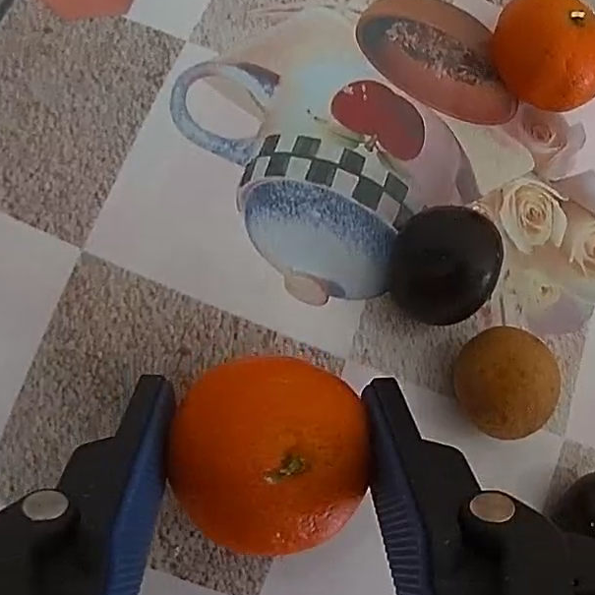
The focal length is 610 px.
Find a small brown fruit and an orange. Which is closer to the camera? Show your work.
Small brown fruit: pixel (504, 372), depth: about 12.1 cm
Orange: pixel (268, 443), depth: about 9.5 cm
Comparison: 9.5 < 12.1
Answer: orange
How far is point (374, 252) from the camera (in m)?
0.144
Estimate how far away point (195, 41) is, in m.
0.151
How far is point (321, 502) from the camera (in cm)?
9.6
